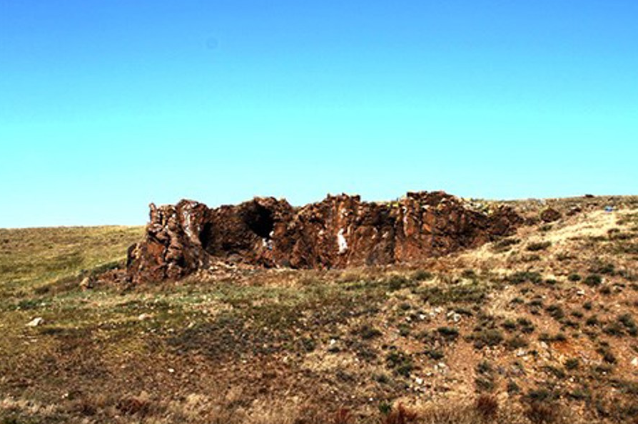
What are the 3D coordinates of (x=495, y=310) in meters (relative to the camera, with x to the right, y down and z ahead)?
(9.65, 5.39, 28.29)

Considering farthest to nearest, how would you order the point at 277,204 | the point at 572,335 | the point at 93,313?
the point at 277,204
the point at 93,313
the point at 572,335

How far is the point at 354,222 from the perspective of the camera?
46.6 m

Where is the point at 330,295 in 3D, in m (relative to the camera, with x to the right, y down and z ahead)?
(0.72, 5.45, 33.58)

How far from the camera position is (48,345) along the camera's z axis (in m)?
24.5

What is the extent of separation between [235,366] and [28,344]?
10258 millimetres

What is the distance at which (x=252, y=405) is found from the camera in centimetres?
1873

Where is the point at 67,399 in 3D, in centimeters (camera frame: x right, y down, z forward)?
(-892, 666, 1809)

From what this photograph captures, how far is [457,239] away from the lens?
148 feet

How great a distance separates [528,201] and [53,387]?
226ft

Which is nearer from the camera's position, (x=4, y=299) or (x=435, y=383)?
(x=435, y=383)

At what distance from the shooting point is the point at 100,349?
24421 millimetres

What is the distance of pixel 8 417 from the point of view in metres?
15.4

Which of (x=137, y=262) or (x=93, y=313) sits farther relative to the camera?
(x=137, y=262)

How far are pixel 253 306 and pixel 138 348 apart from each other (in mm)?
8286

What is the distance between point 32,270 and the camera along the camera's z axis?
203ft

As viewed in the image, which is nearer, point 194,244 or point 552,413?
point 552,413

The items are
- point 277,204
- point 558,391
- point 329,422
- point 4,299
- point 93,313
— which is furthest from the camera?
point 277,204

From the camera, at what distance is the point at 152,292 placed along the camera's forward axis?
3836 cm

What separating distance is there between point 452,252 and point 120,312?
1060 inches

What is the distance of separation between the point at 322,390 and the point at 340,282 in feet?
56.7

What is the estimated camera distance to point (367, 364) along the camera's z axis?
23571 mm

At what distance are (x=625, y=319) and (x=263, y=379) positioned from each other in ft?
59.2
